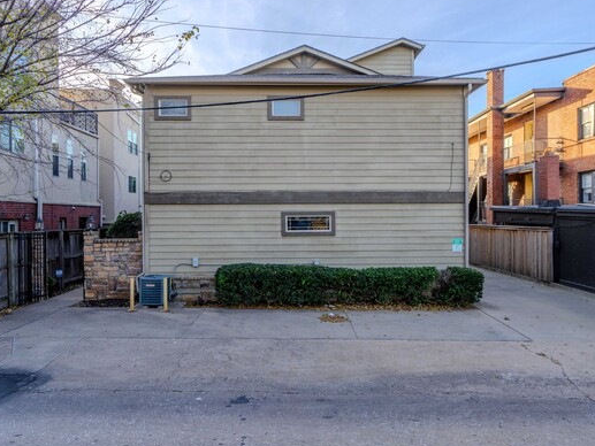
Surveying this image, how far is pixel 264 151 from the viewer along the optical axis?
32.3 feet

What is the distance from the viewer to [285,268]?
9139 mm

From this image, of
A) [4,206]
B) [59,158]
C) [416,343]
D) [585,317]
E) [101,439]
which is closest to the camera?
[101,439]

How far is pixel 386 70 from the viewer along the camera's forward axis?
1250cm

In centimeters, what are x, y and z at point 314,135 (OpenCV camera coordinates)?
(43, -218, 982)

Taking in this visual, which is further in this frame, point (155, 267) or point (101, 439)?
point (155, 267)

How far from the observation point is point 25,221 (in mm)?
14712

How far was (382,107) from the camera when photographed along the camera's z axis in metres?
9.80

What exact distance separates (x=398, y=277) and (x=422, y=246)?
1315mm

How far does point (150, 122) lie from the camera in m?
9.75

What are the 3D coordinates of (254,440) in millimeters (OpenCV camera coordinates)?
(-394, 2026, 3792)

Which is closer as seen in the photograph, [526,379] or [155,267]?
[526,379]

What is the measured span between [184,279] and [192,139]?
11.2ft

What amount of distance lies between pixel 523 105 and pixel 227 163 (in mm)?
18703

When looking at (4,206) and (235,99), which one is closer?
(235,99)

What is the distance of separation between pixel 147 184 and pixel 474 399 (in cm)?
825

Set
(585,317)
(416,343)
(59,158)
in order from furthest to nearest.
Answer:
(59,158)
(585,317)
(416,343)

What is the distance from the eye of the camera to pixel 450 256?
9886 millimetres

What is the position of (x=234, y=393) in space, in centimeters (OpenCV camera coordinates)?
(-75, 204, 486)

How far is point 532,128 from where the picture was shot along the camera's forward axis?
2223 centimetres

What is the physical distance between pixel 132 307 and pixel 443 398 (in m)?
6.78

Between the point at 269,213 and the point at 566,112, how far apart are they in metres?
17.9

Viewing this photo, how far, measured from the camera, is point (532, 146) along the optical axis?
20.9 metres
